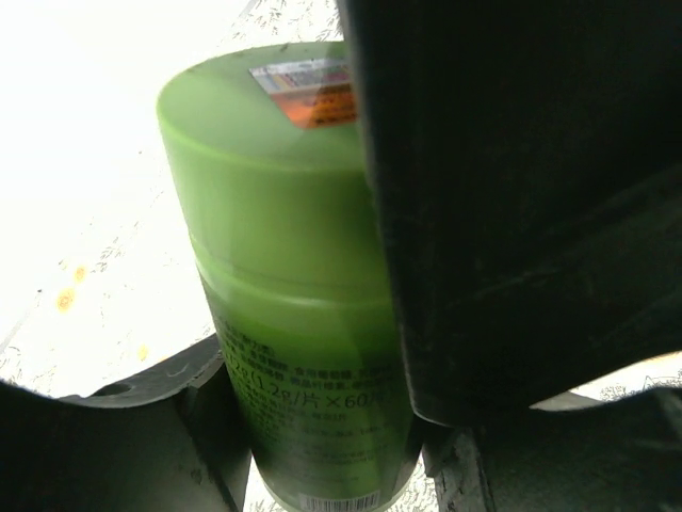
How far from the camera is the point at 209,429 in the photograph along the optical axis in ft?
0.27

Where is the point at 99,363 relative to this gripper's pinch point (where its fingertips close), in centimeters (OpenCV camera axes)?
(-30.2, 11.0, 36.7)

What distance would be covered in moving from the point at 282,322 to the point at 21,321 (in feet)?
2.27

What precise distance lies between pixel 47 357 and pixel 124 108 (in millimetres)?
348

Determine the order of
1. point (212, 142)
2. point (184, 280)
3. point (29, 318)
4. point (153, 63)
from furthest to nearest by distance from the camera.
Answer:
1. point (29, 318)
2. point (153, 63)
3. point (184, 280)
4. point (212, 142)

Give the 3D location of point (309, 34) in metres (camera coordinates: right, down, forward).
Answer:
(-0.041, -0.282, 0.518)

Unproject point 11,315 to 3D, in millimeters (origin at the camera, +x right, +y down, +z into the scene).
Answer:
(-478, 80, 593)

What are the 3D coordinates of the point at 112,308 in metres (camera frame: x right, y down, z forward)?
(-0.295, 0.063, 0.529)

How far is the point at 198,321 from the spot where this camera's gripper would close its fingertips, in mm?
371

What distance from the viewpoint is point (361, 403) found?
0.237ft

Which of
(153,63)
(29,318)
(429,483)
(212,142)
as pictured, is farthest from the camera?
(29,318)

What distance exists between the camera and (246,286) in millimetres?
58

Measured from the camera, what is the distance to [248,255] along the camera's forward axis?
2.10 inches

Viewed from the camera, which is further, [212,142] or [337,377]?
[337,377]

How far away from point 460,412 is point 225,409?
5.5 centimetres

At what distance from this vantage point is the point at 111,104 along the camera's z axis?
531 mm

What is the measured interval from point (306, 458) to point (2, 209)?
59.8 centimetres

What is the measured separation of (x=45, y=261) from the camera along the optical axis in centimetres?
58.7

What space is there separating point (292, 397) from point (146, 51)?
0.59 m

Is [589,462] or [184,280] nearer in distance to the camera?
[589,462]

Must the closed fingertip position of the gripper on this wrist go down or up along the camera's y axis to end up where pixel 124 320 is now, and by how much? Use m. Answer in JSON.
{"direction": "down", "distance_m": 0.057}

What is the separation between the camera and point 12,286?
1.875 feet

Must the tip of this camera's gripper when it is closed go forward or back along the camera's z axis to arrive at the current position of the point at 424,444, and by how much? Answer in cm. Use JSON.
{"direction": "back", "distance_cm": 4.0}

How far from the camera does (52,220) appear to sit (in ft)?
1.84

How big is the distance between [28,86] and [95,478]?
55.9 centimetres

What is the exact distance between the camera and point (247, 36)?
555mm

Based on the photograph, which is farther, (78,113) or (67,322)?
(67,322)
